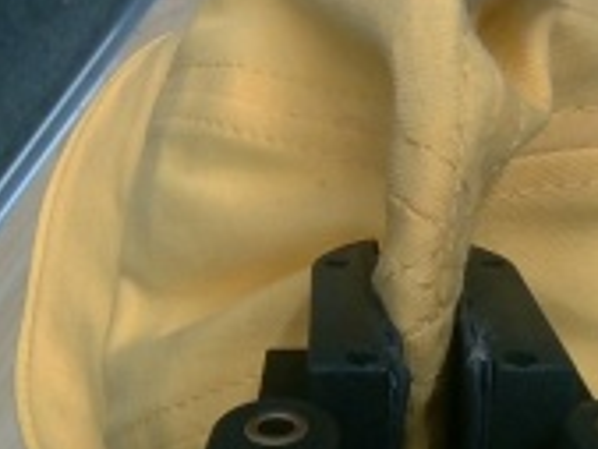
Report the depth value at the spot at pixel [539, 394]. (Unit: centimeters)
7.6
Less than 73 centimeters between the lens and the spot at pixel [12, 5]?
no
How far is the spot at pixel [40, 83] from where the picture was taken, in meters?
1.384
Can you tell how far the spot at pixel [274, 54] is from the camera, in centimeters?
14.0
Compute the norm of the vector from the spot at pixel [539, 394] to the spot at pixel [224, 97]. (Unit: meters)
0.087
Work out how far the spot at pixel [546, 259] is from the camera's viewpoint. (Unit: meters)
0.133
